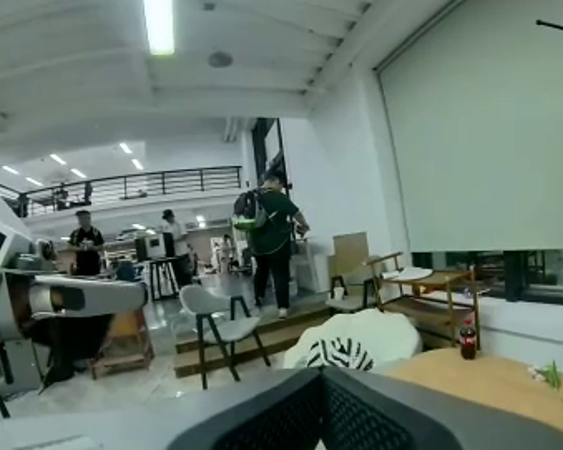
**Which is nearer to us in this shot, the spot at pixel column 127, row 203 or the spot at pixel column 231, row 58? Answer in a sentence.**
Depth-wise, of the spot at pixel column 127, row 203 and the spot at pixel column 231, row 58, the nearer is the spot at pixel column 231, row 58.

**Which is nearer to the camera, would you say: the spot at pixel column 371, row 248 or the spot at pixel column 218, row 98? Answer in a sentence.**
Between the spot at pixel column 371, row 248 and the spot at pixel column 218, row 98, the one more in the foreground is the spot at pixel column 371, row 248.

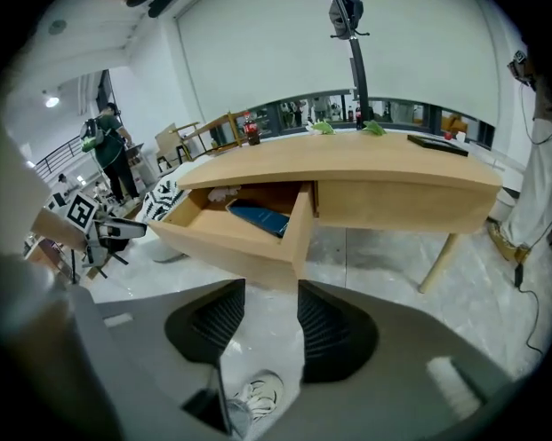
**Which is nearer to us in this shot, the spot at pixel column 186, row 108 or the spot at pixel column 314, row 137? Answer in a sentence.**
Depth-wise, of the spot at pixel column 186, row 108 and the spot at pixel column 314, row 137, the nearer is the spot at pixel column 314, row 137.

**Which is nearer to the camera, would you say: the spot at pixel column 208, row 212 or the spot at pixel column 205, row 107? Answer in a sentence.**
Between the spot at pixel column 208, row 212 and the spot at pixel column 205, row 107, the one more in the foreground is the spot at pixel column 208, row 212.

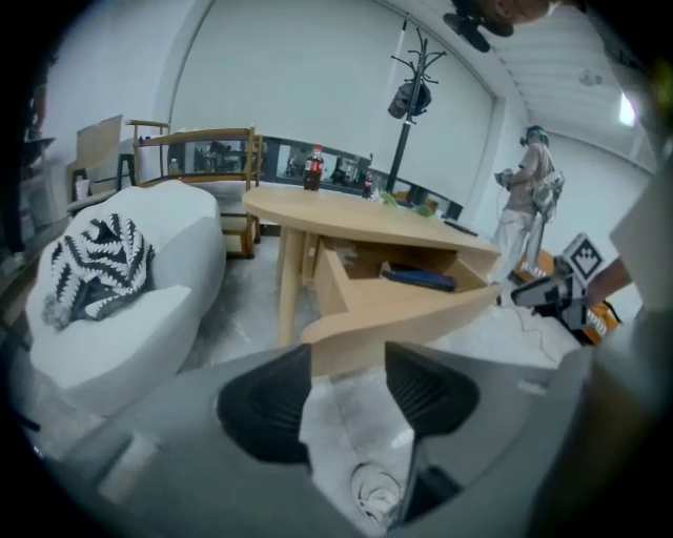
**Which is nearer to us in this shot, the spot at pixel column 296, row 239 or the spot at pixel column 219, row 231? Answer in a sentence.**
Depth-wise, of the spot at pixel column 296, row 239 and the spot at pixel column 219, row 231, the nearer is the spot at pixel column 296, row 239.

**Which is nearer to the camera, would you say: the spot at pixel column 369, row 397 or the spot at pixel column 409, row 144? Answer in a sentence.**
Between the spot at pixel column 369, row 397 and the spot at pixel column 409, row 144, the one more in the foreground is the spot at pixel column 369, row 397.

